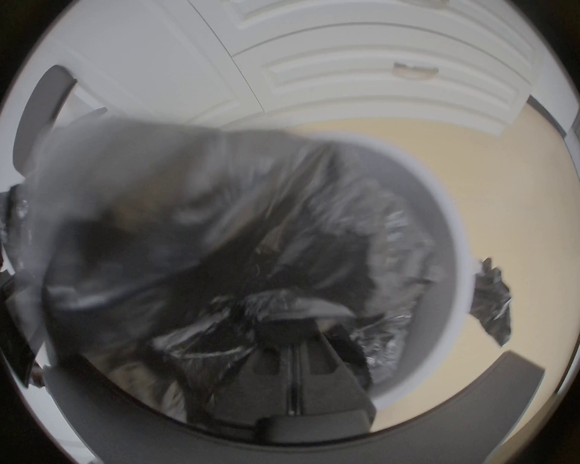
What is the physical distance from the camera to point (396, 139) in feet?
1.030

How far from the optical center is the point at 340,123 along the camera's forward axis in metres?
0.377

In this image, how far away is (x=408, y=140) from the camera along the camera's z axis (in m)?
0.302

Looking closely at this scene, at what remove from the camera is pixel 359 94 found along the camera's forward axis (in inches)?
11.24

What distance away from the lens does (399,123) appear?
31.6 centimetres

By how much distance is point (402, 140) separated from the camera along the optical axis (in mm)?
308
